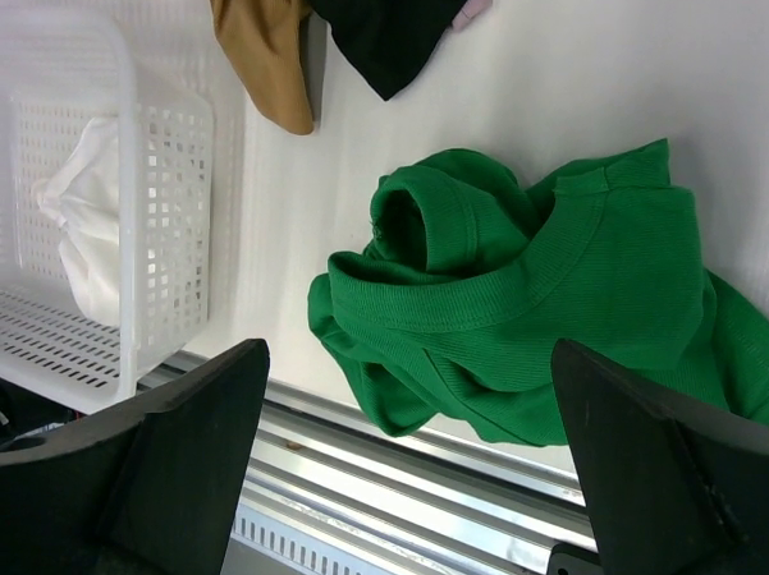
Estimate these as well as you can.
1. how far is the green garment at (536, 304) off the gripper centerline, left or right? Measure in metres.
0.057 metres to the right
